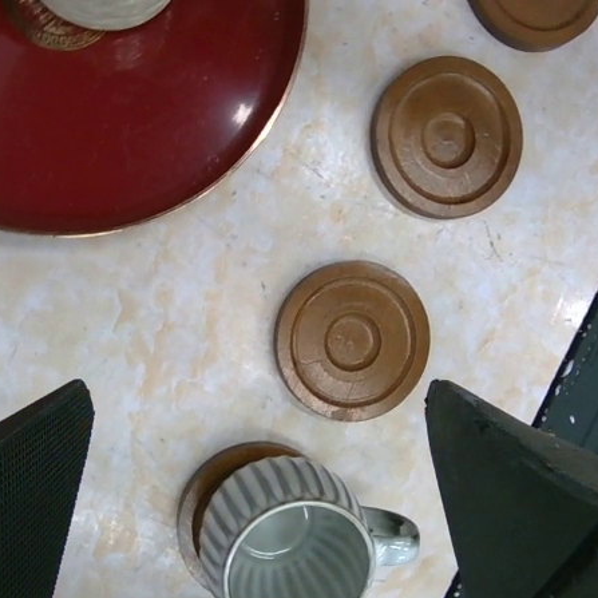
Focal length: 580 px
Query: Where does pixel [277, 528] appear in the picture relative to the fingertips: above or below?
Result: below
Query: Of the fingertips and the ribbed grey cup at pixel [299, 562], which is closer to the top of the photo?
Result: the fingertips
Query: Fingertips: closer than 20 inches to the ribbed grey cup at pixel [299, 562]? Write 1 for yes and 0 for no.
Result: 1
